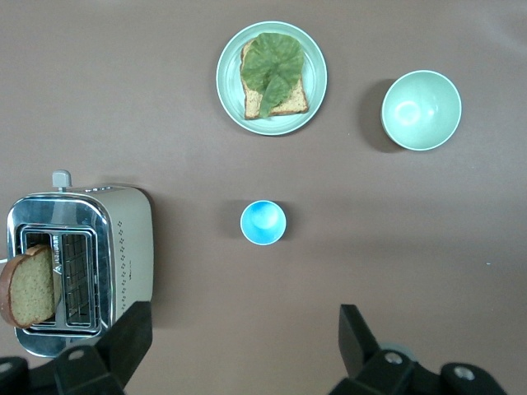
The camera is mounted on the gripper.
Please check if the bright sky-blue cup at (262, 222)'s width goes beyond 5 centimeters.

Yes

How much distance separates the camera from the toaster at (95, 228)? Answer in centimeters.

45.5 centimeters

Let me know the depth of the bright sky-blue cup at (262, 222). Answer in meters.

0.614 meters

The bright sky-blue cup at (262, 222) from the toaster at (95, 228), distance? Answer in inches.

11.2 inches

